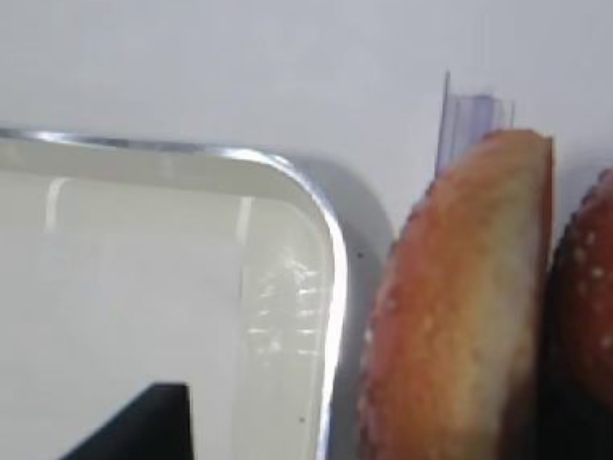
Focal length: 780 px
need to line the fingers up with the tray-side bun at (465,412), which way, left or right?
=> Right for the tray-side bun at (465,412).
